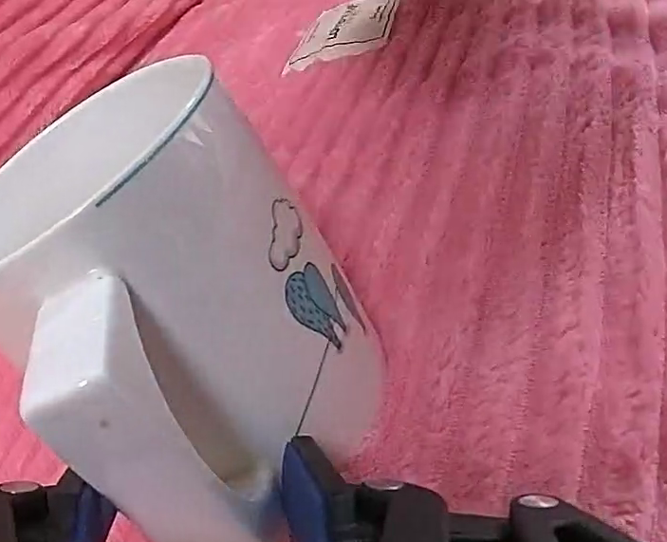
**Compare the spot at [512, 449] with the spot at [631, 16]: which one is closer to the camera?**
the spot at [512, 449]

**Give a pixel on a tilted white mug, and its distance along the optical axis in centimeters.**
[156, 240], 12.9 cm

